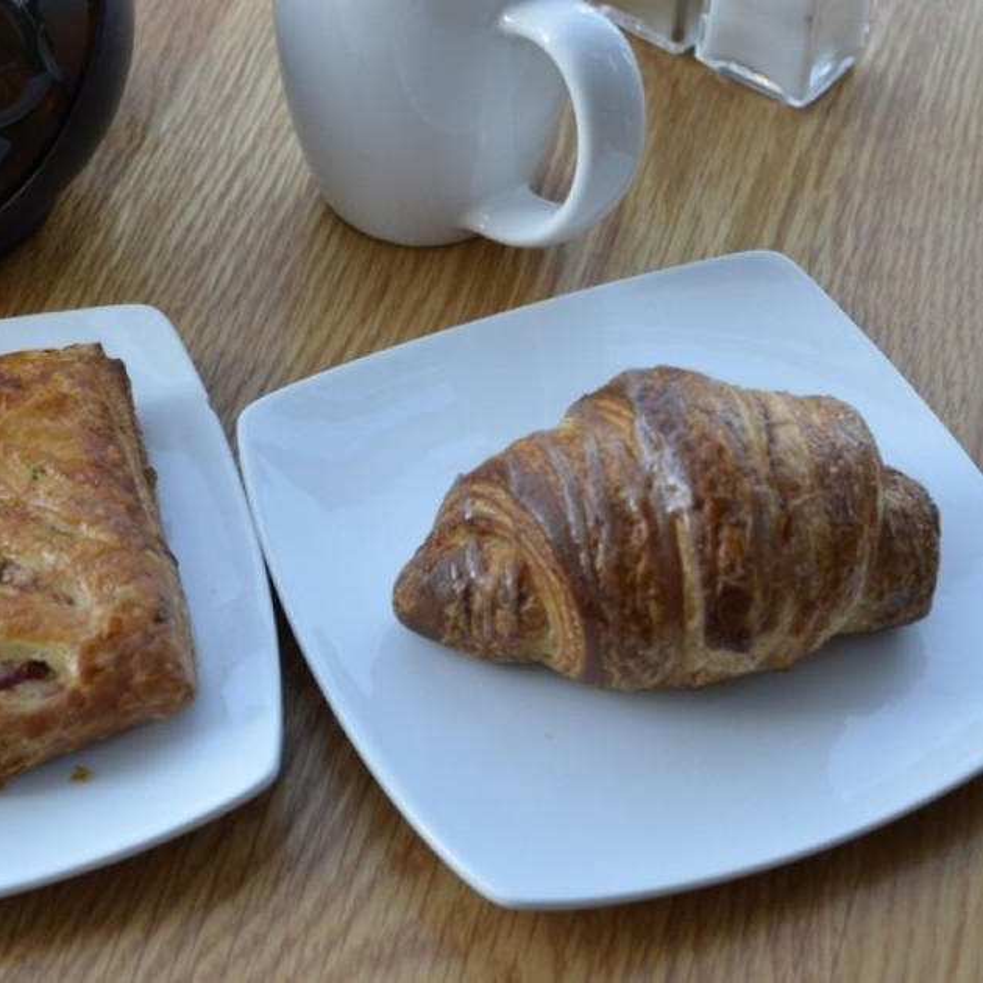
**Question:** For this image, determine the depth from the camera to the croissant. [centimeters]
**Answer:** 64.9

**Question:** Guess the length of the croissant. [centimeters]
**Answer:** 13.0

